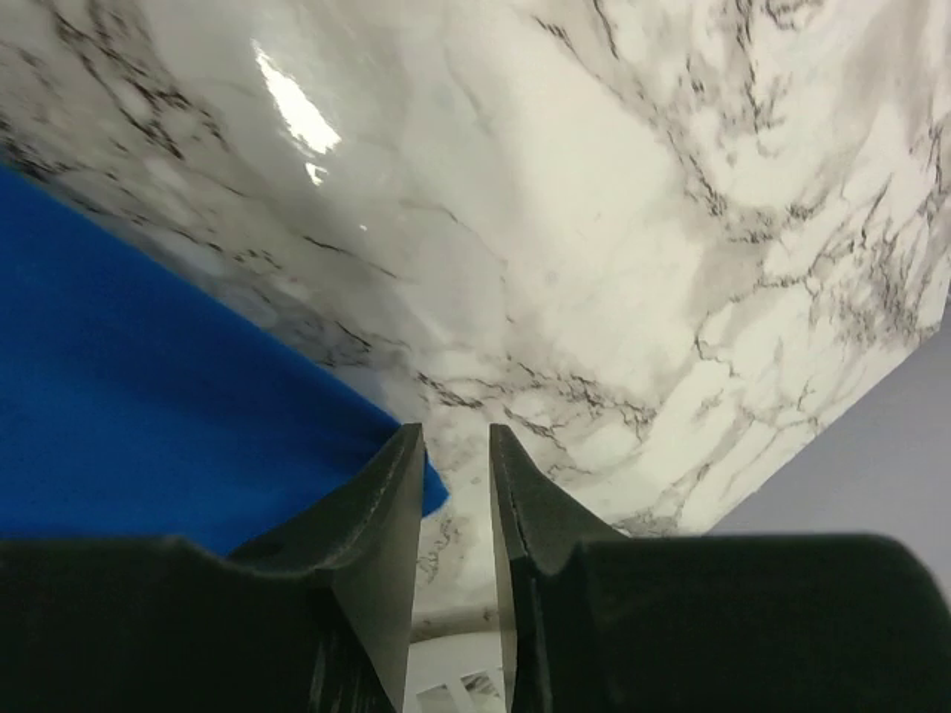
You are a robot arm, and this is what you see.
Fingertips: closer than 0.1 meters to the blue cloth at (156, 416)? Yep
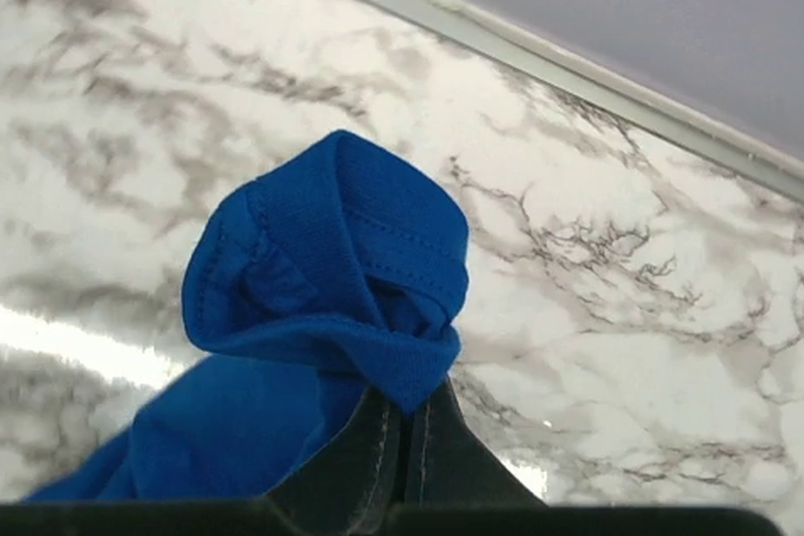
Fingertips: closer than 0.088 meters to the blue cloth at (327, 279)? Yep
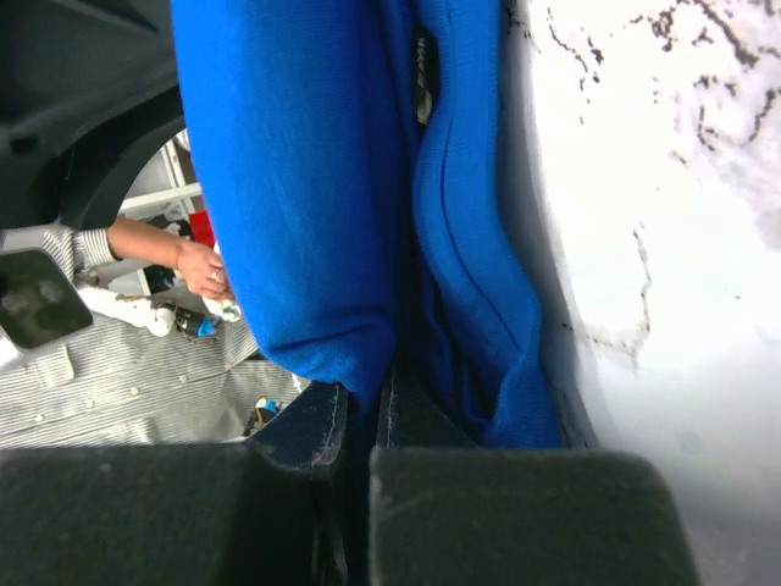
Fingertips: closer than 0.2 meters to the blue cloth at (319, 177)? Yep
